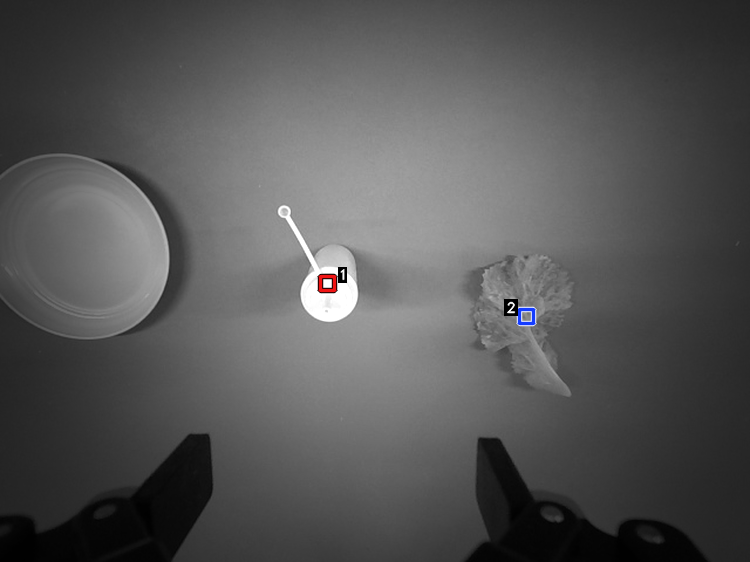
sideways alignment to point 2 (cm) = right by 18
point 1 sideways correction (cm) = left by 3
